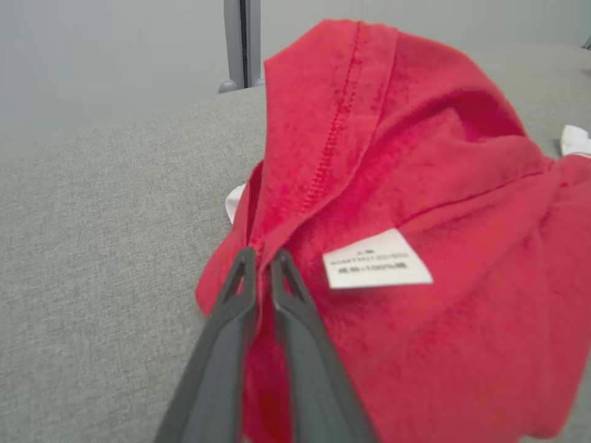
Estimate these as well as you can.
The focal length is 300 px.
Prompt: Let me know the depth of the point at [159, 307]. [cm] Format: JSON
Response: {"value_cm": 14.0}

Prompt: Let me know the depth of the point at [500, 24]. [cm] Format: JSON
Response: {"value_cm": 76.5}

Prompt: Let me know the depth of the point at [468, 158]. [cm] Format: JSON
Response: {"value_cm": 11.9}

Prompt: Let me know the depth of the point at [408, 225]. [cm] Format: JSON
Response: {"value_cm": 10.8}

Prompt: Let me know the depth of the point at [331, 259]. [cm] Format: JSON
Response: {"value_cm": 9.6}

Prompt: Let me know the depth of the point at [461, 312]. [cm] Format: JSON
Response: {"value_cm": 10.3}

